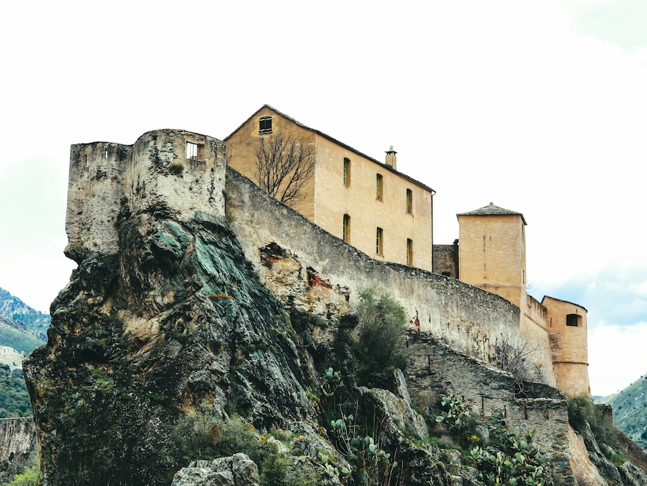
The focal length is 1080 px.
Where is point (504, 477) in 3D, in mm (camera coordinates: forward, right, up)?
(29884, 5018, -6490)

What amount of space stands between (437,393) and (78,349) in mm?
10963

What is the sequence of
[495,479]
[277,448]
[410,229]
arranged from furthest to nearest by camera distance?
[410,229] → [495,479] → [277,448]

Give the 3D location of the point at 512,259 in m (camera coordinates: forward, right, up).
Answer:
(46.85, 8.22, -0.73)

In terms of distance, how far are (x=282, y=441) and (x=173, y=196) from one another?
7.15m

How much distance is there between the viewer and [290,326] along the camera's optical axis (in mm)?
28860

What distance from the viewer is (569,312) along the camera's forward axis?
164 ft

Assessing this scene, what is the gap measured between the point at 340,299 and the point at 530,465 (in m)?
7.23

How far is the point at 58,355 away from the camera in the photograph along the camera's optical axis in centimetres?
2677

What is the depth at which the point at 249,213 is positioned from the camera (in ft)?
97.8

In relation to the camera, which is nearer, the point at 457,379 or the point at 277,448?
the point at 277,448

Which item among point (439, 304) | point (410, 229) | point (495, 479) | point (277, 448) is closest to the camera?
point (277, 448)

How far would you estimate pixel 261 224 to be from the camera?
1182 inches

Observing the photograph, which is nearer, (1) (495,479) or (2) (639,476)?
(1) (495,479)

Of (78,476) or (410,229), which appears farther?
(410,229)

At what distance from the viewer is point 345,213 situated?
40524 mm

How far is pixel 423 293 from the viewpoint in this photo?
35955 mm

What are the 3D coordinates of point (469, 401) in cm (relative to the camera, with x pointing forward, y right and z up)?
(3186, 430, -466)

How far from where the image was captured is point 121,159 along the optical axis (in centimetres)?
2916

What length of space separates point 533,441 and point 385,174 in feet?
50.9

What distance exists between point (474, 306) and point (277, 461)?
17.2 meters

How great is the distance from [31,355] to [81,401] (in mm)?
2299

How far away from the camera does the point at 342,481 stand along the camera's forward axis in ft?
81.9
